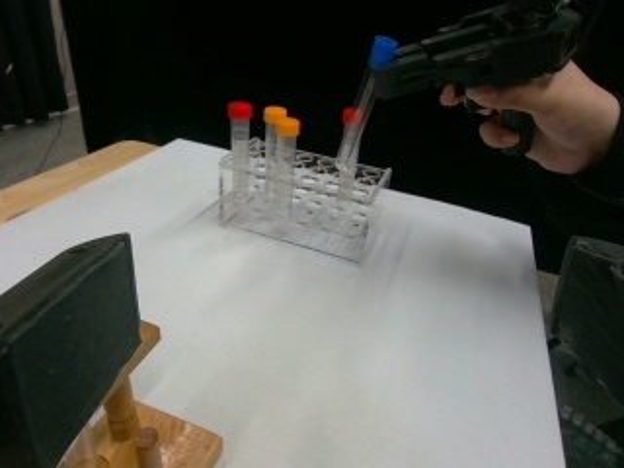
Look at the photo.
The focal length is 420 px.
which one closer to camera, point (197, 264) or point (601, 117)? point (601, 117)
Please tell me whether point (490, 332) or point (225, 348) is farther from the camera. point (490, 332)
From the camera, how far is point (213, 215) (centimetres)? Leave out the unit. 45.9
